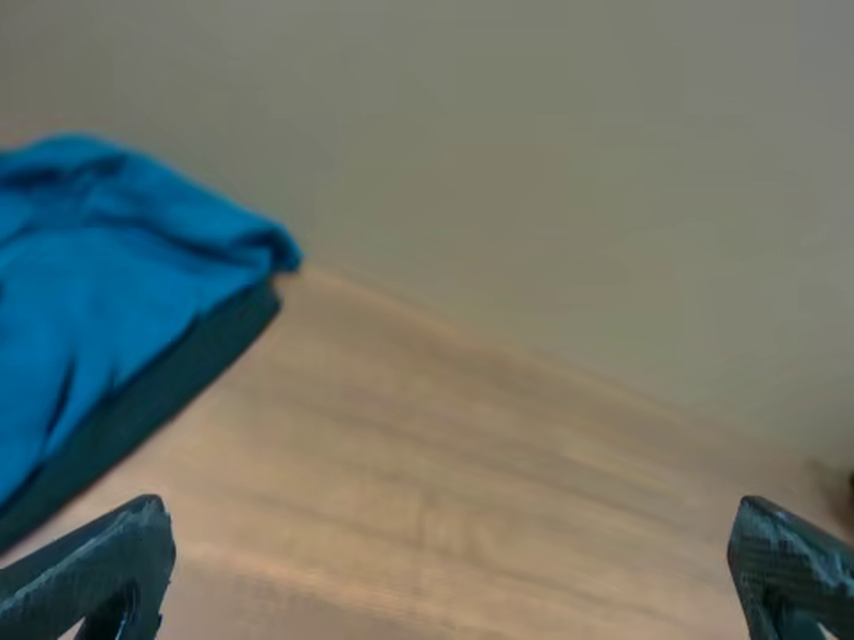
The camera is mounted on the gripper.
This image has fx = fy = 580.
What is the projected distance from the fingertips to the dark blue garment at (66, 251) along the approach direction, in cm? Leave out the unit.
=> 32.4
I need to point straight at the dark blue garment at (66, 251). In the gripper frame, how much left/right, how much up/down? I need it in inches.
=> 11.2 to the left, then 2.6 down
